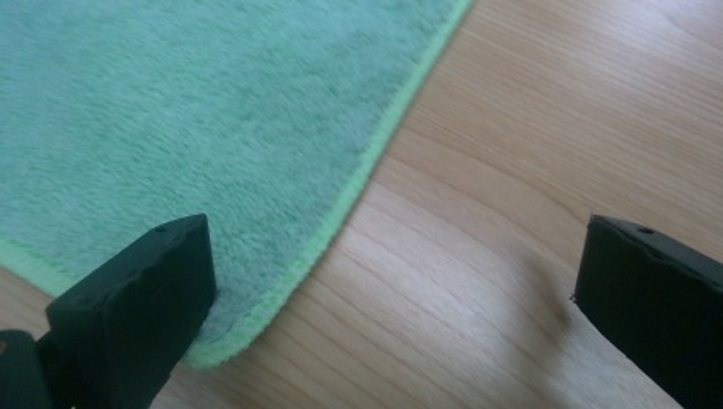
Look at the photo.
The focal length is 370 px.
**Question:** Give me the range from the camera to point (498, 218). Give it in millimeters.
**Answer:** approximately 113 millimeters

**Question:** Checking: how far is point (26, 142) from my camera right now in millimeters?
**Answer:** approximately 125 millimeters

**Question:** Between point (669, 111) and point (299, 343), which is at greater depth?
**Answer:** point (669, 111)

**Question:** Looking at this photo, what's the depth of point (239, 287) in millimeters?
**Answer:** approximately 105 millimeters

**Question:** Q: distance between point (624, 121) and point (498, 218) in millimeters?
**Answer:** approximately 60 millimeters

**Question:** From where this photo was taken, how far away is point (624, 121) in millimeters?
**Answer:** approximately 126 millimeters

